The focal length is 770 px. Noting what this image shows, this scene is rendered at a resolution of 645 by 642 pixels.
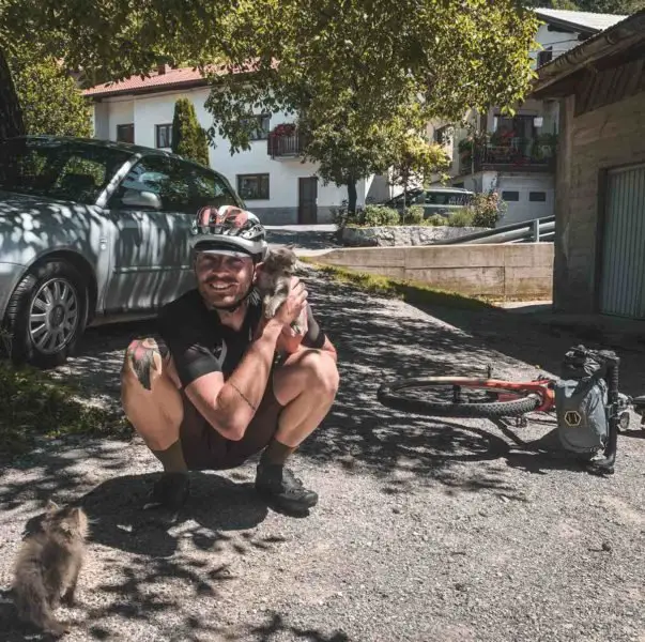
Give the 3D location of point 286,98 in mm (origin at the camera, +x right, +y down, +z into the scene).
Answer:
(-757, -4621, 16031)

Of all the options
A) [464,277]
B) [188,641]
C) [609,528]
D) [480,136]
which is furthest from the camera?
[480,136]

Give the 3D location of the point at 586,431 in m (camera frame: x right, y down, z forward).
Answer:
(1.46, 0.61, 4.26)

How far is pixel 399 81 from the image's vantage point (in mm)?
10812

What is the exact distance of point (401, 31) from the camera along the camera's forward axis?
31.0 feet

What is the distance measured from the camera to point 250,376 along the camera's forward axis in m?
2.98

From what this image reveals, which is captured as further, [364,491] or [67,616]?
[364,491]

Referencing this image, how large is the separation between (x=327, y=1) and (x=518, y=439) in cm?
535

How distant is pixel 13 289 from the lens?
5.27 meters

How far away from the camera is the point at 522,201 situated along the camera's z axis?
33812 millimetres

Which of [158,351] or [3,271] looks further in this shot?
[3,271]

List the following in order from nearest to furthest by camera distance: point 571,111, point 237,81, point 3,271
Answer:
point 3,271
point 571,111
point 237,81

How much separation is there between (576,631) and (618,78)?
8.98m

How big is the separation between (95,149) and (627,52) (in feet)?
22.4

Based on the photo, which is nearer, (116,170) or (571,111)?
(116,170)

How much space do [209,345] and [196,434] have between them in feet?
1.37

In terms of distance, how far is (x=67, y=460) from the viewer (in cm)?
424

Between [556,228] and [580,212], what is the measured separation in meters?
0.63

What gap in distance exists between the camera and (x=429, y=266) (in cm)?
1648

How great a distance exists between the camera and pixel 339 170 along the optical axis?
2716 cm

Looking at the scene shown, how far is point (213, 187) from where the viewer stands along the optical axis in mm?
7715

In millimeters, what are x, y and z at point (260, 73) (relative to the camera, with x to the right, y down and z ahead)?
(-1022, -4078, 12680)

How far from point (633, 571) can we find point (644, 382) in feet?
13.5
